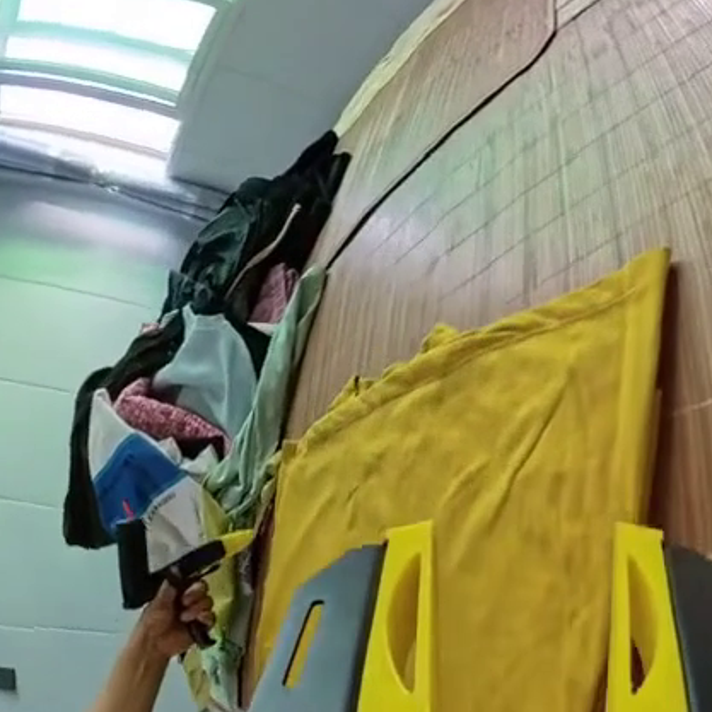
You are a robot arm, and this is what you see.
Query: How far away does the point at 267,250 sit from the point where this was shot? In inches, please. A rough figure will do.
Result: It's 47 inches away.
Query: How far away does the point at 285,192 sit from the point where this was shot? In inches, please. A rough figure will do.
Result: It's 50 inches away.
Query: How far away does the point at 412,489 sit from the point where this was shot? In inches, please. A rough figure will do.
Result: It's 16 inches away.
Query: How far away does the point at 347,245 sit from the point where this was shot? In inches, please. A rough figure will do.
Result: It's 36 inches away.
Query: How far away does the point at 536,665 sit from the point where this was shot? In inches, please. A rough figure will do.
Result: It's 8 inches away.
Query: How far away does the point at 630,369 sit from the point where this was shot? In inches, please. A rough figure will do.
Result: It's 9 inches away.
